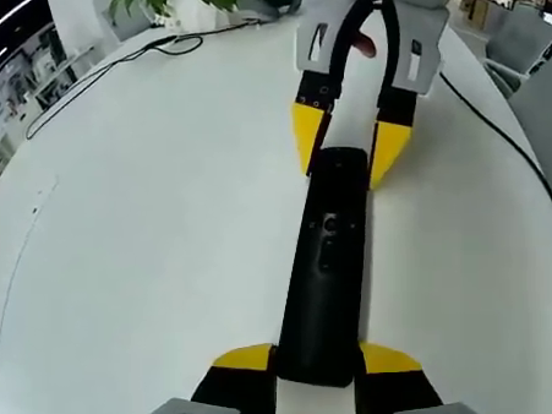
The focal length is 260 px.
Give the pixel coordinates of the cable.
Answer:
(504, 136)

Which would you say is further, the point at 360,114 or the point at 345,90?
the point at 345,90

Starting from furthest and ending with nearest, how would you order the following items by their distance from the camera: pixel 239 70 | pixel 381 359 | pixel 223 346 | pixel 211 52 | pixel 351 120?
pixel 211 52 → pixel 239 70 → pixel 351 120 → pixel 223 346 → pixel 381 359

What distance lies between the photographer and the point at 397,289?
0.433 ft

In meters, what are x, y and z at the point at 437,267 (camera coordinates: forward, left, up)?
(0.133, -0.098, -0.037)

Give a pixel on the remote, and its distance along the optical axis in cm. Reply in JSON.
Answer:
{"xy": [324, 270], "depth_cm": 12.6}

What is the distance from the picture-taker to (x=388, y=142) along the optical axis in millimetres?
146

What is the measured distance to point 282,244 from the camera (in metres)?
0.162

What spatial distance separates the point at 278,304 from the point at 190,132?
0.194m

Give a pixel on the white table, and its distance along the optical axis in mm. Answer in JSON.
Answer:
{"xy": [146, 257], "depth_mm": 175}

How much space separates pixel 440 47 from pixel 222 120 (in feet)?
1.292

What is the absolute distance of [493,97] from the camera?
226 millimetres

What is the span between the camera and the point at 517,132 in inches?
7.32

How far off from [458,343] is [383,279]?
0.202 feet

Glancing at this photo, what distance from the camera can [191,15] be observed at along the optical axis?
1.528 ft

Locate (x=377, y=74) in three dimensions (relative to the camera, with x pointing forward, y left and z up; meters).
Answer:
(0.268, -0.117, 0.164)

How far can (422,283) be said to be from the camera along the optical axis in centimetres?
13.0

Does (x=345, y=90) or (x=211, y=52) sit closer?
(x=345, y=90)

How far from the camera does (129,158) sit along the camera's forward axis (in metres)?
0.250

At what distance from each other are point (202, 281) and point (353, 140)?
0.159m
